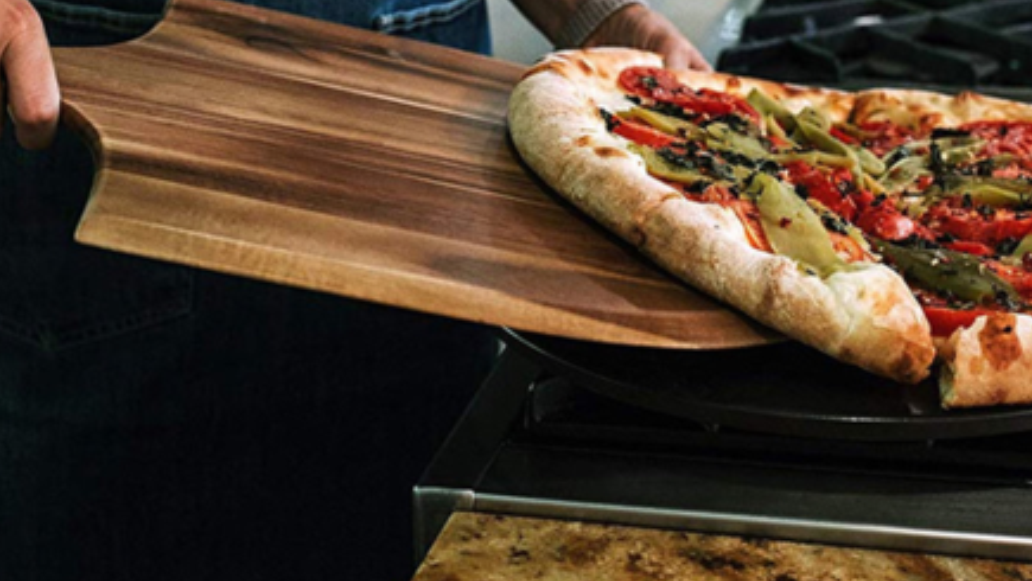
[INFO] lens-to-black pizza pan at (x=831, y=390) distance: 3.8 ft
[INFO] the apron pocket at (x=36, y=228) camera depth: 4.9 ft
[INFO] the wooden pizza peel at (x=319, y=167) camera depth: 4.1 ft
[INFO] the pizza at (x=902, y=221) depth (from camera): 4.2 ft
